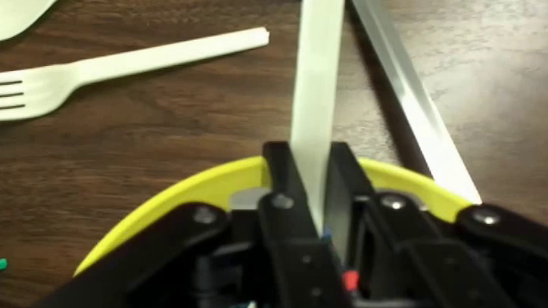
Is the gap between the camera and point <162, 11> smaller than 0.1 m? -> Nope
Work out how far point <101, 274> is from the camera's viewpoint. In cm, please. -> Maybe 10.0 cm.
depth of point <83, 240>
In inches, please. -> The camera is 9.4 in from point <83, 240>.
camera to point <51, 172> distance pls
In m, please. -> 0.244 m from the camera.
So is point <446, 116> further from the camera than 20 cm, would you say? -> Yep
